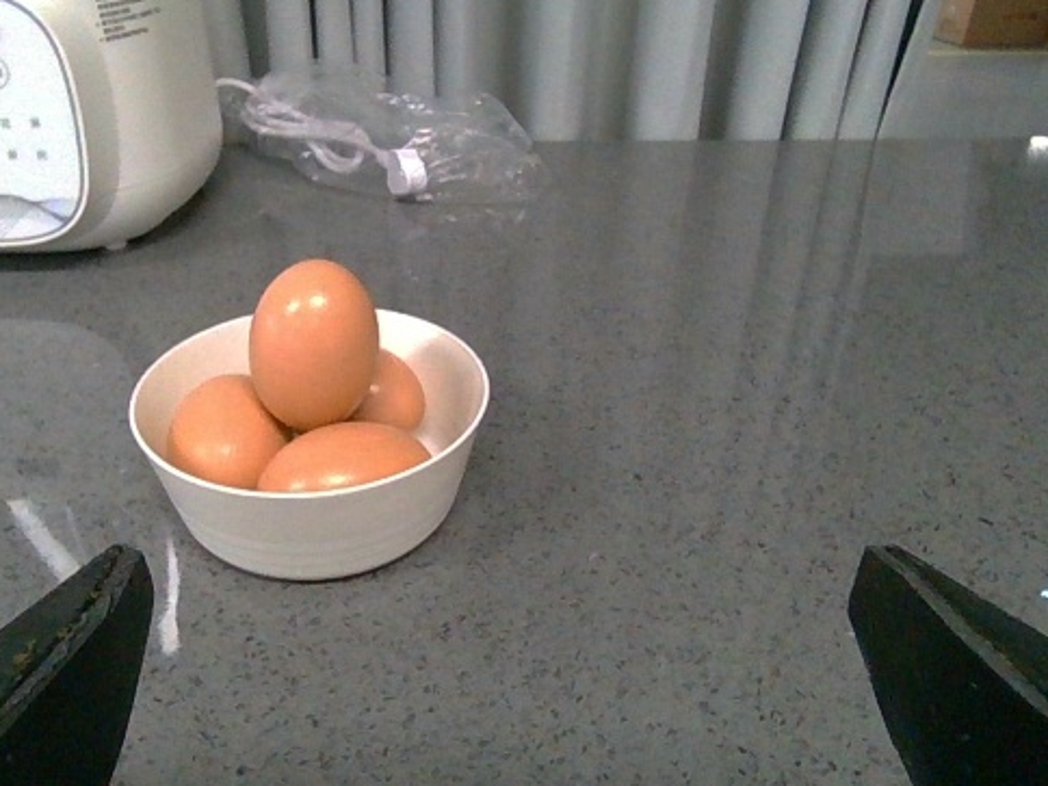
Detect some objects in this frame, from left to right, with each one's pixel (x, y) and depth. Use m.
- brown egg: [219, 434]; 0.278 m
- brown egg: [315, 330]; 0.266 m
- brown egg: [325, 457]; 0.260 m
- white power cord: [336, 146]; 0.621 m
- clear plastic bag: [338, 126]; 0.626 m
- white bowl: [351, 531]; 0.253 m
- brown egg: [395, 397]; 0.308 m

